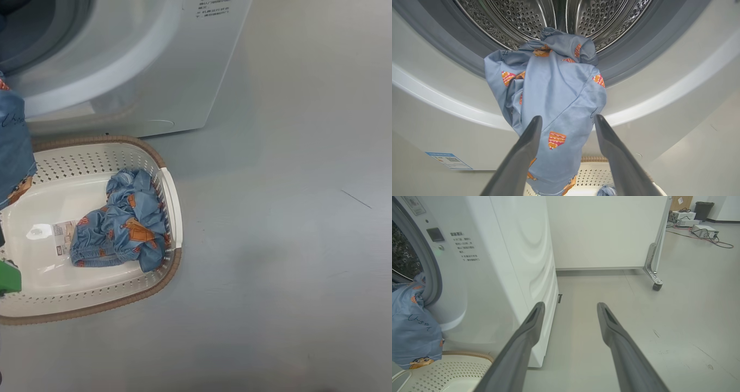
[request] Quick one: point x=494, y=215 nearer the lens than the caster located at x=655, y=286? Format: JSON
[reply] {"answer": true}
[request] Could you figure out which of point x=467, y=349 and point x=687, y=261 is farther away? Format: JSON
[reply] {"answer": "point x=687, y=261"}
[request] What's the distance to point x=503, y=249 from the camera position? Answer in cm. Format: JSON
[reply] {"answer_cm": 24.1}
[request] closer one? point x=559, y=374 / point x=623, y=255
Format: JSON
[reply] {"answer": "point x=559, y=374"}
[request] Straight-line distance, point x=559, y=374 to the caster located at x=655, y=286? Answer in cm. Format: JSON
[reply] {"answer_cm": 71.2}
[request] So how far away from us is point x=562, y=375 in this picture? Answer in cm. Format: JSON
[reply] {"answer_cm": 45.1}
